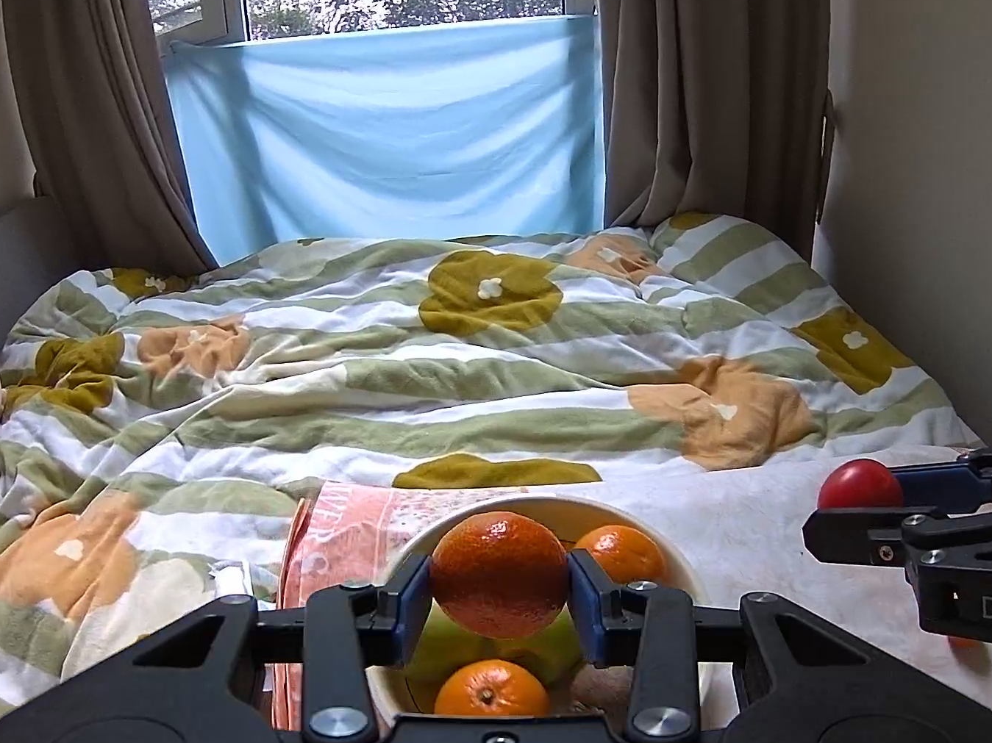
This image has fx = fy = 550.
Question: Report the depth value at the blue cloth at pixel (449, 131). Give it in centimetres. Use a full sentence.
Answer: From the lens, the blue cloth at pixel (449, 131) is about 129.1 centimetres away.

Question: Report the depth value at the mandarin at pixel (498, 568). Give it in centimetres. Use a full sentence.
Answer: From the lens, the mandarin at pixel (498, 568) is about 13.5 centimetres away.

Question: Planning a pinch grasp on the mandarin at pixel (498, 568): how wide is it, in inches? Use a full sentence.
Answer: Width-wise, the mandarin at pixel (498, 568) comes in at 1.4 inches.

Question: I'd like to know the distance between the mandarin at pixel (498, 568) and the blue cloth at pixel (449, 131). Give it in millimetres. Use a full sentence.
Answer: In the real scene, the mandarin at pixel (498, 568) and the blue cloth at pixel (449, 131) are separated by 1445 millimetres, point to point.

